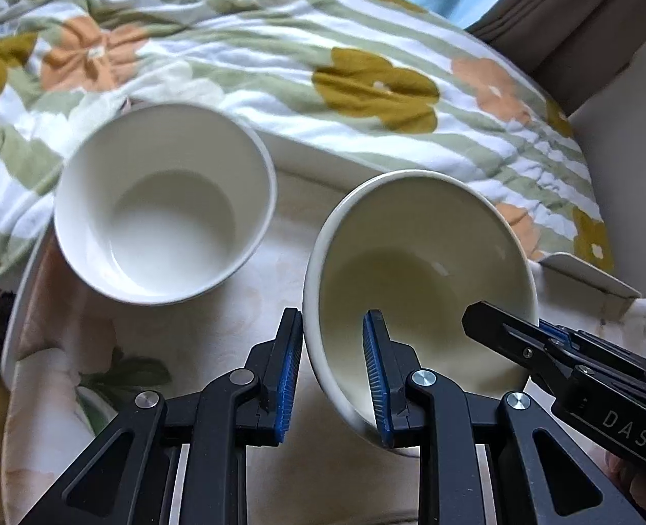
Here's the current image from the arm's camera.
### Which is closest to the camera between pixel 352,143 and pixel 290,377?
Pixel 290,377

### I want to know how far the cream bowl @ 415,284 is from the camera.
160 millimeters

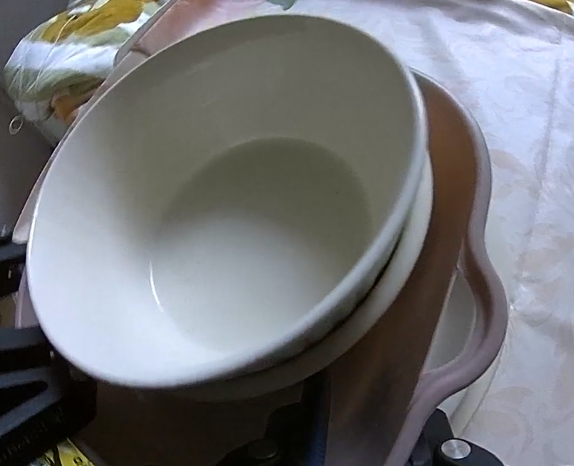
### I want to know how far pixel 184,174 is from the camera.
147 millimeters

